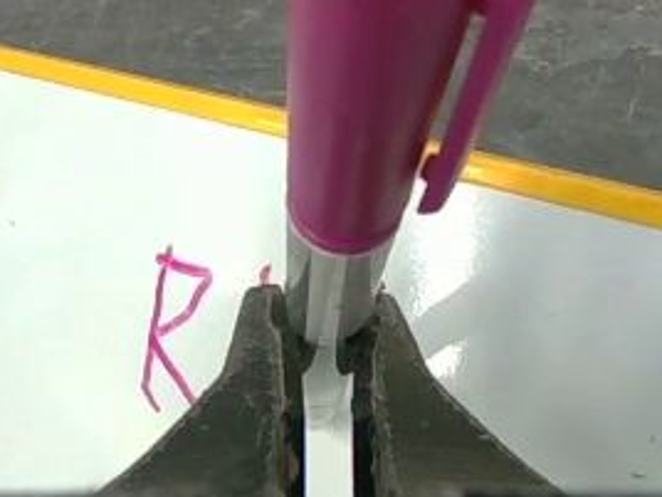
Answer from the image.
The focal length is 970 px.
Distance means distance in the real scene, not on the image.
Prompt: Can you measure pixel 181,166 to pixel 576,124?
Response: 21.9 cm

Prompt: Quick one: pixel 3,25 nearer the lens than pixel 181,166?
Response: nope

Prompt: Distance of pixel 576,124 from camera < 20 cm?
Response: nope

